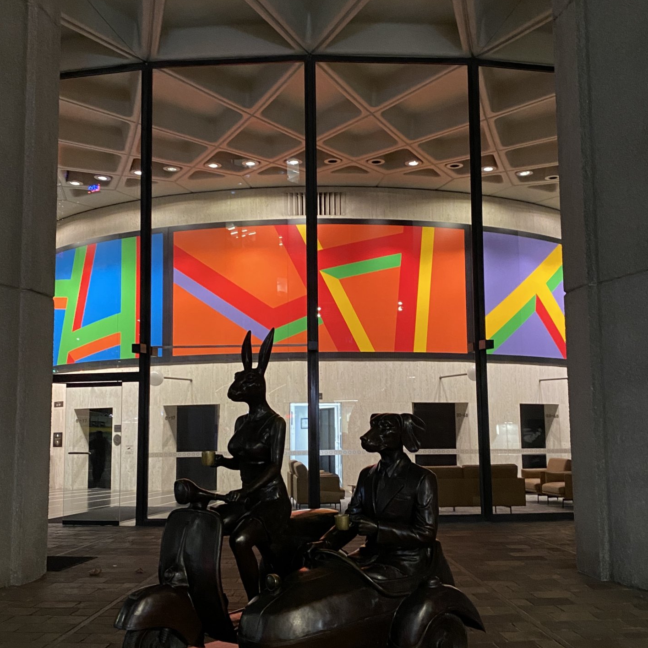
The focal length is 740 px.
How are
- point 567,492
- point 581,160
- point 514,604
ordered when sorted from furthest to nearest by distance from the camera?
point 567,492 > point 581,160 > point 514,604

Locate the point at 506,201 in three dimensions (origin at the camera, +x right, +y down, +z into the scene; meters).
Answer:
(2.57, -1.73, 10.37)

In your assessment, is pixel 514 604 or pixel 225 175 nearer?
pixel 514 604

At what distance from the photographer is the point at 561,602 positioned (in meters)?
5.08

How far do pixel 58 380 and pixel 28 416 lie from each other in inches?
162

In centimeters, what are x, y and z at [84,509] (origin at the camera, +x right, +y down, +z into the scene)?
(-315, 244, 968)

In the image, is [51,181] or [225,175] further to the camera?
[225,175]

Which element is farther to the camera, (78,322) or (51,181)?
(78,322)

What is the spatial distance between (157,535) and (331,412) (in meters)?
2.61

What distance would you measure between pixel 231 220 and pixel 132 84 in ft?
7.54

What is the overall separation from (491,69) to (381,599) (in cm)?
841

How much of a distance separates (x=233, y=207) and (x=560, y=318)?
476cm

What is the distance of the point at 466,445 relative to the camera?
9604 mm

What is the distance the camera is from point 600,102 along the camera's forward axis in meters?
6.05

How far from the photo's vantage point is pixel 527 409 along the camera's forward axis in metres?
9.71

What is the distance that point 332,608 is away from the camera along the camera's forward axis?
10.4 feet

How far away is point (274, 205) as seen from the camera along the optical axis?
9930mm

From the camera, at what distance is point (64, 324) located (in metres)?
10.3

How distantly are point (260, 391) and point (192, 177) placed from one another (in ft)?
21.7

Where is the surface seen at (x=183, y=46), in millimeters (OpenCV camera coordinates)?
(-1865, -3675, 9745)

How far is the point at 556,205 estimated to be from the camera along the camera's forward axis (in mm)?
10870

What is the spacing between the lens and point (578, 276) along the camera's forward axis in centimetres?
621

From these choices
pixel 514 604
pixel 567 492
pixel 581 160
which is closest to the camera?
pixel 514 604
